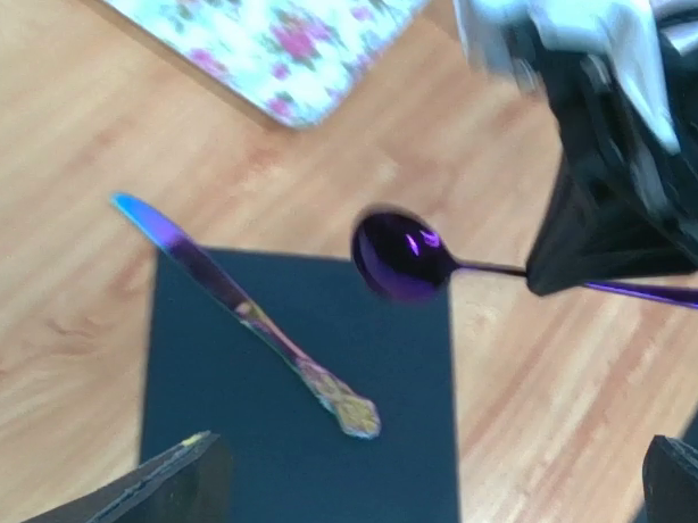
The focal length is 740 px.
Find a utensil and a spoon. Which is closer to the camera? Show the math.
Utensil: at (351, 407), depth ≈ 48.0 cm
Spoon: at (407, 265), depth ≈ 30.8 cm
Comparison: 30.8 < 48.0
Closer to the camera: spoon
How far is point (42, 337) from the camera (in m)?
0.44
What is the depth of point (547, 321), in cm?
54.8
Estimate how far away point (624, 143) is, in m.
0.23
